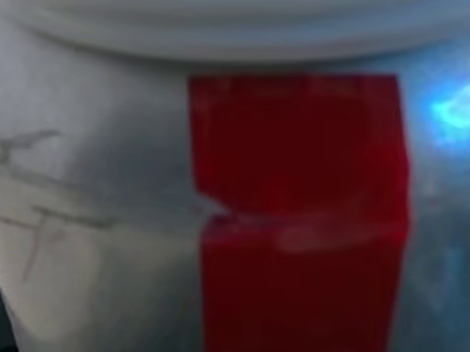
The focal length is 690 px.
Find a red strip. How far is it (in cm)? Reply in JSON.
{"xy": [302, 162], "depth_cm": 5.3}
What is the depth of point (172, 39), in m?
0.051
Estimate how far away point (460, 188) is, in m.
0.054
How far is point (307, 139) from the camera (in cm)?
5.2
